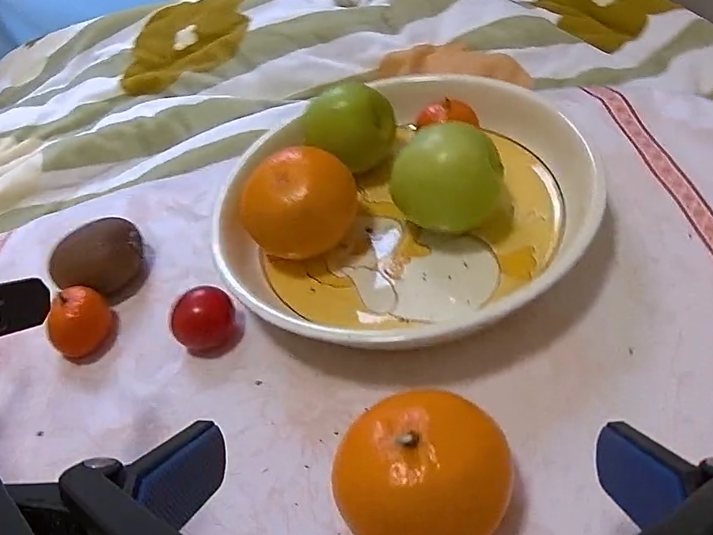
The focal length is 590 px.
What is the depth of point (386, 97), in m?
0.357
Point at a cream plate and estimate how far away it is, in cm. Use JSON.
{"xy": [585, 197], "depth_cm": 27.4}
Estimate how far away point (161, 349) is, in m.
0.287
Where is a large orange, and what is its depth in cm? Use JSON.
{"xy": [421, 476], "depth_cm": 17.9}
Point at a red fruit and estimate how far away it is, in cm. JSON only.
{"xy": [202, 317], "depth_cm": 27.0}
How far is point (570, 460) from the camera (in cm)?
22.0
